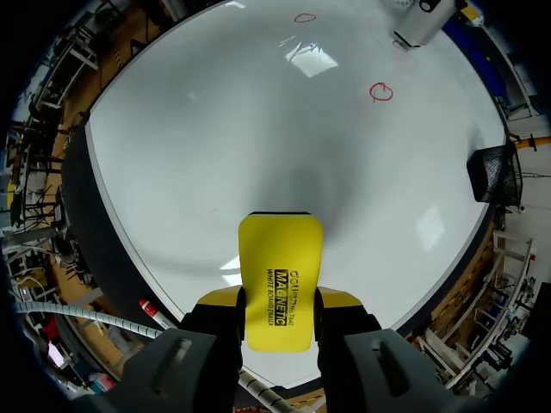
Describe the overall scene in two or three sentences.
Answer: A gripper holds a whiteboard eraser in front of a large, glossy white surface with a few small red marker drawings on it. A black mesh holder is attached near the right edge of the surface. Around it is a cluttered room with a brown floor and furniture, seen through a wide-angle lens.
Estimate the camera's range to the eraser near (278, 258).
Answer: Approximately 92 mm
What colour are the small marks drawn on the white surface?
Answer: The small marks are red.
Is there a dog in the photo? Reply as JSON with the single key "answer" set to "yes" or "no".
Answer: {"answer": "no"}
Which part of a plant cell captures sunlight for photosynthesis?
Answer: The chloroplast
